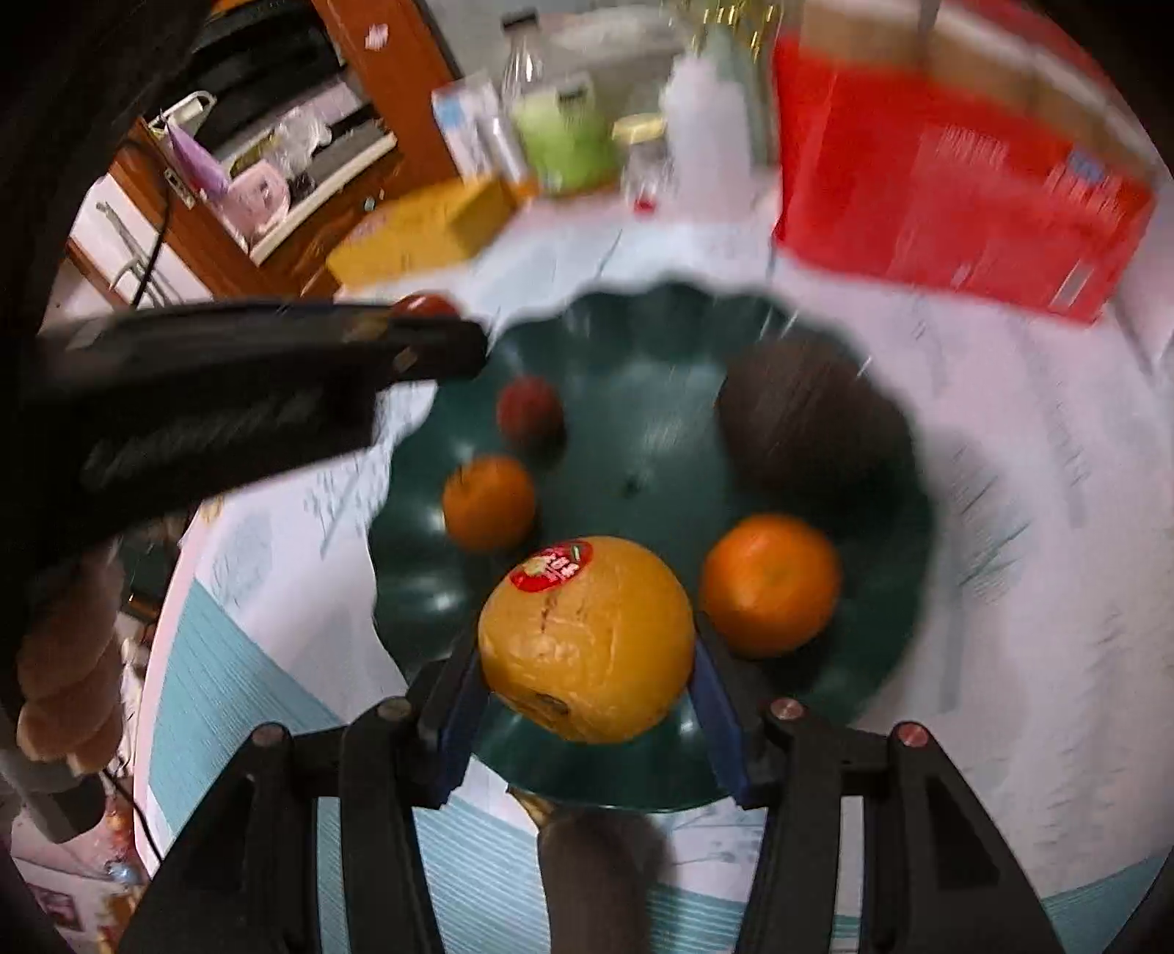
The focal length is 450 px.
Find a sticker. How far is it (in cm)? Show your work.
Position in the image: (556, 564)
Edges: (514, 585), (591, 547)
Size in the image = √((591 - 514)² + (585 - 547)²) = 86 px
Real size ≈ 1.9 cm
Distance = focal length · real size / size in the image = 450 · 1.9 / 86 = 9.9 cm
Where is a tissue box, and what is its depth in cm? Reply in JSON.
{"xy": [438, 227], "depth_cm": 30.6}
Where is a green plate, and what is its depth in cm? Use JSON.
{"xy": [637, 365], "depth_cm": 21.9}
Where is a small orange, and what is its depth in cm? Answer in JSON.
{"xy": [772, 577], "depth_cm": 12.6}
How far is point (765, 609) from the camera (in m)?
0.126
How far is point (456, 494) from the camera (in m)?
0.177
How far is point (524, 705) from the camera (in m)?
0.093
